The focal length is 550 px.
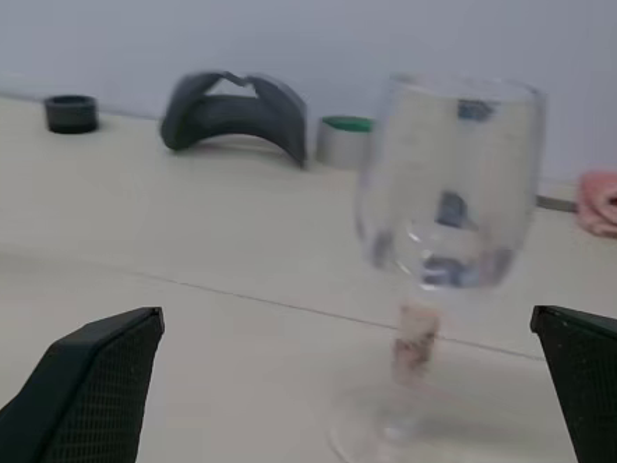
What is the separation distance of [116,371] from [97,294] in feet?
1.036

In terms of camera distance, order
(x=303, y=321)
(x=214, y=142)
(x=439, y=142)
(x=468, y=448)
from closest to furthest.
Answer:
(x=439, y=142), (x=468, y=448), (x=303, y=321), (x=214, y=142)

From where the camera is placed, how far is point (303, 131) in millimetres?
614

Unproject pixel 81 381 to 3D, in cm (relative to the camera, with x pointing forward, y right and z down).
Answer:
(6.7, -2.9, 1.9)

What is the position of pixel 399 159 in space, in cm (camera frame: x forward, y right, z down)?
(21.3, 3.5, -2.7)

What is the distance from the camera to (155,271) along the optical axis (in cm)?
40.6

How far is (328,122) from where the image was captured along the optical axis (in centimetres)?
66.9

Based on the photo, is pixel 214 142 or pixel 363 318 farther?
pixel 214 142

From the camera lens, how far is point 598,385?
83 millimetres

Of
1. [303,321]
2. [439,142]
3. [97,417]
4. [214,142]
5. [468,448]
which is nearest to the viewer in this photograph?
[97,417]

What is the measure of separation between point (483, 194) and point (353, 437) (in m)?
0.142

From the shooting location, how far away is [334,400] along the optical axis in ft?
0.971

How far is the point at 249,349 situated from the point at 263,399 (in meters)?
0.046

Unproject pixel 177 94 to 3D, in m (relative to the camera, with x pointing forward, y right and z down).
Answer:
(0.601, -0.141, -0.148)

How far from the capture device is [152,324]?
9.5 centimetres

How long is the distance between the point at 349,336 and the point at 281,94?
33.7 centimetres

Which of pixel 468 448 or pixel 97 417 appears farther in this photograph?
pixel 468 448

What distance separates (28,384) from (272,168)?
56.9cm

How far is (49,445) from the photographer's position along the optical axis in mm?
58

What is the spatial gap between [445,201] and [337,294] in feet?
0.665

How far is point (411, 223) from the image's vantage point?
0.704 ft

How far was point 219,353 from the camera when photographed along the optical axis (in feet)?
1.071

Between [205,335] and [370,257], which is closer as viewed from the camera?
[370,257]
